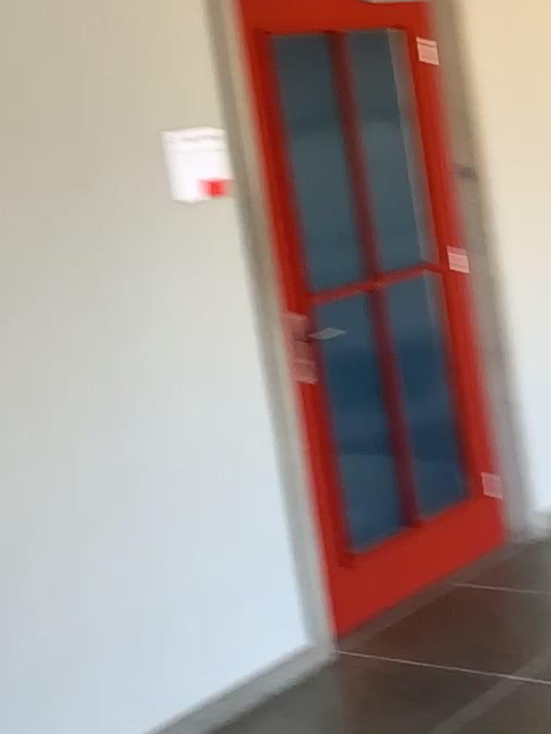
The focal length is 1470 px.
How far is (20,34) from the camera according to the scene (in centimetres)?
382

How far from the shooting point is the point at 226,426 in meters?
4.39

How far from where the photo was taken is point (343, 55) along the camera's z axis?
490 centimetres

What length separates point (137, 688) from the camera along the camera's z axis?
4.09 metres

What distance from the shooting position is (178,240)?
426 cm

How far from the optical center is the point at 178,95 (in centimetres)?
429

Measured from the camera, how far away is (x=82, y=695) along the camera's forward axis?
394cm

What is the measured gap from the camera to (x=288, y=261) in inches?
182

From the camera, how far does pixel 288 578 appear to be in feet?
15.1
